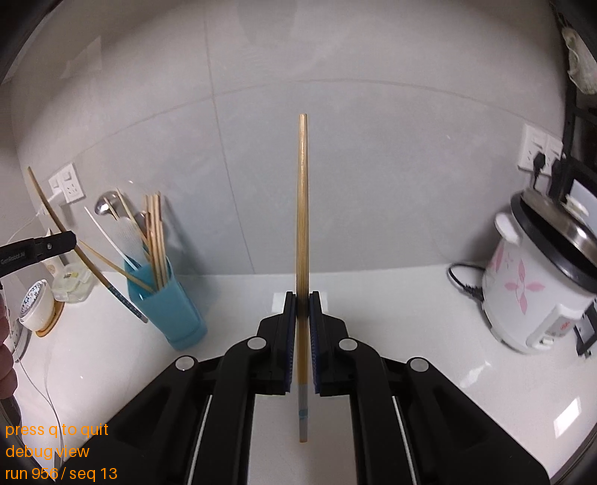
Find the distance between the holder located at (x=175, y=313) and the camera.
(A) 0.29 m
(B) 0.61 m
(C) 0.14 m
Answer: A
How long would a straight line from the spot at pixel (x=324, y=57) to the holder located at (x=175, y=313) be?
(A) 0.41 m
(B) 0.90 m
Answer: A
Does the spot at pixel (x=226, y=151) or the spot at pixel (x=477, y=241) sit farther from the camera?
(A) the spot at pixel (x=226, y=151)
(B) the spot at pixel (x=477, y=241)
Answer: B
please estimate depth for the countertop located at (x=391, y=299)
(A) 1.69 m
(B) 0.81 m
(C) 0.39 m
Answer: C
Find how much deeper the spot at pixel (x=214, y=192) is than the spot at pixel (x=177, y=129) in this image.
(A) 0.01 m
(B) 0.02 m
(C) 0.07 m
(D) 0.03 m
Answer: C
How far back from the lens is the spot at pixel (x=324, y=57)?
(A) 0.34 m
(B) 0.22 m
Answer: B
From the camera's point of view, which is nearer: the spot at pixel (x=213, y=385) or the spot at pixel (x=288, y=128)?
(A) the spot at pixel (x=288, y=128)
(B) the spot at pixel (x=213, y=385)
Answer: B
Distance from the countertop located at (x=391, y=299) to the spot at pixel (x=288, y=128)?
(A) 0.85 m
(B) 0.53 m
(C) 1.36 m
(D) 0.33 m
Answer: D
